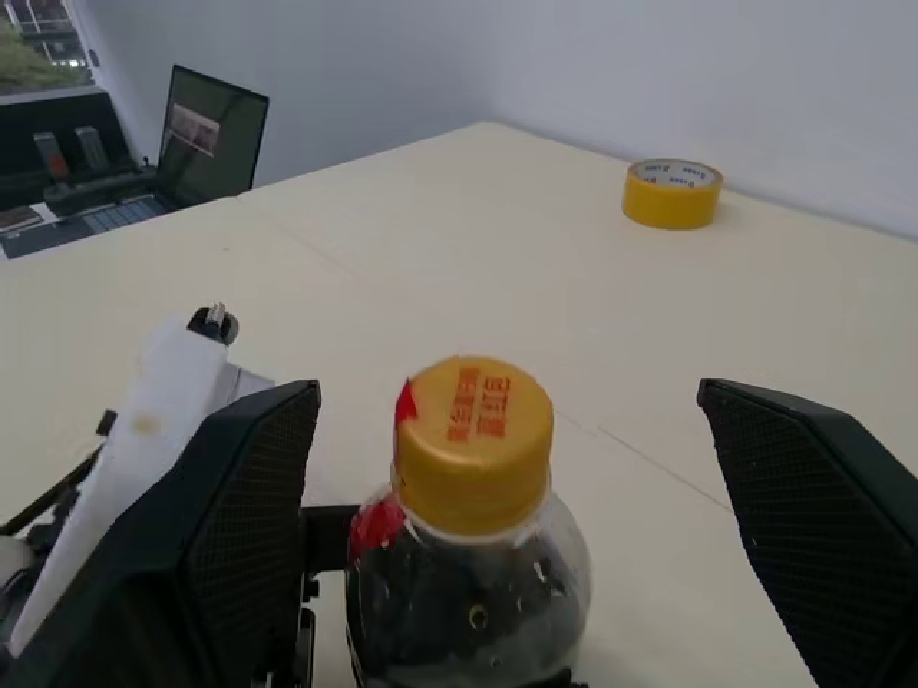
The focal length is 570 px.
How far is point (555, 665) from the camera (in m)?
0.11
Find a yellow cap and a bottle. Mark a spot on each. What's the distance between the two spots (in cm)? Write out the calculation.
Yellow cap: at (474, 416), depth ≈ 9.2 cm
Bottle: at (469, 584), depth ≈ 10.2 cm
Gap across the image ≈ 3.2 cm
Depth gap = 10.2 − 9.2 = 1.0 cm
Total distance = √(gap across the image² + depth gap²) = √(3.2² + 1.0²) = 3.4 cm
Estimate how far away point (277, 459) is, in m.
0.08
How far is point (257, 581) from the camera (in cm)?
7.1
